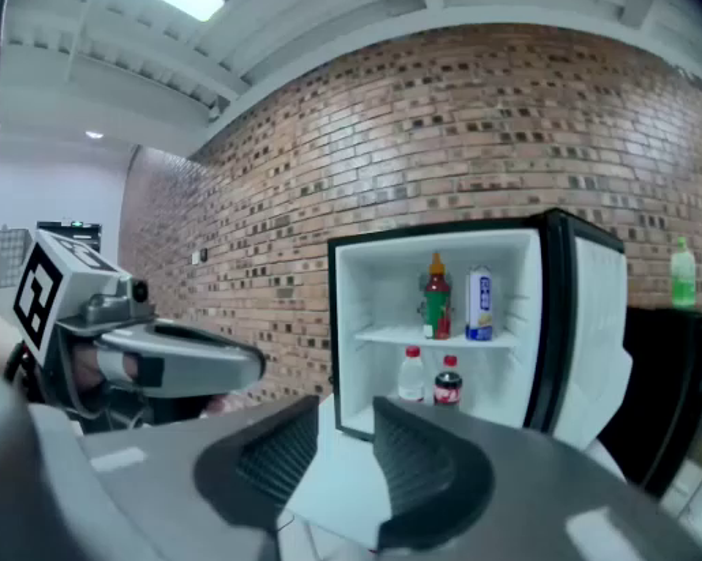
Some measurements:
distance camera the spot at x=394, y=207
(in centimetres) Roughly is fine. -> 78 cm
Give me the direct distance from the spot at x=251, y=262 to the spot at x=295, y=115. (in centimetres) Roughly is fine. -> 89 cm
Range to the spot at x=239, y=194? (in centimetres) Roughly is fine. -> 118 cm
